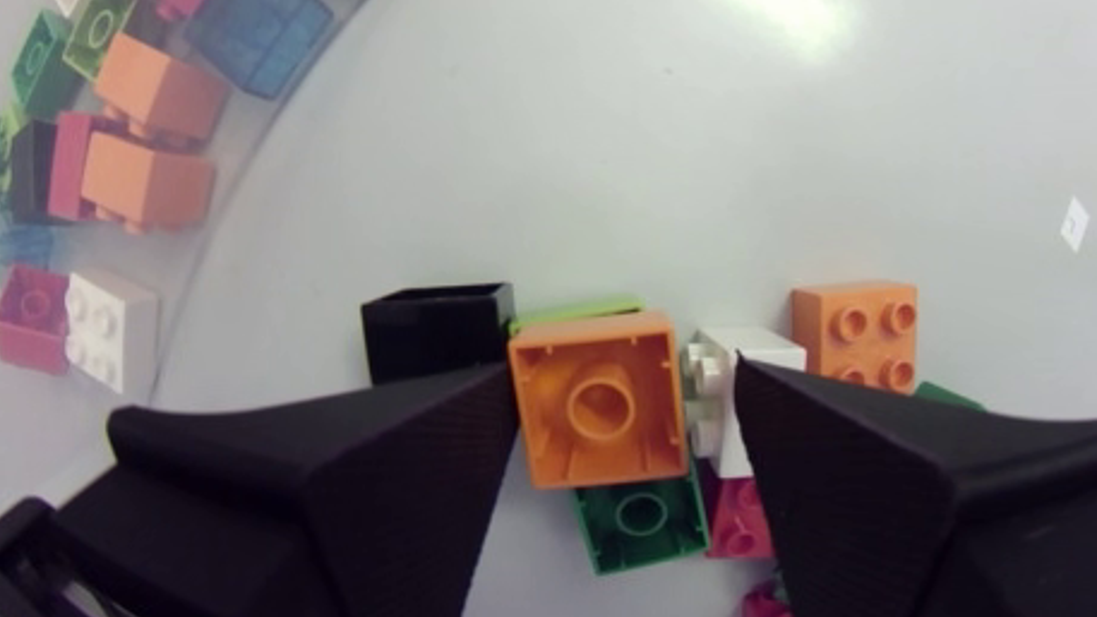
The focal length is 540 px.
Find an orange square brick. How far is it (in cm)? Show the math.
Pixel: (594, 366)
Endpoints: (520, 411), (680, 391)
Apparent size = sqrt((680 - 520)^2 + (411 - 391)^2) = 161 px
Physical size: about 3.0 cm
Distance from the camera = focal length * physical size / apparent size = 540 * 3.0 / 161 = 10.1 cm
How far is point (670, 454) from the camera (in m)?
0.10
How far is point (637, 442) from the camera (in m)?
0.10
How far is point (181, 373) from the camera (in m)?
0.13
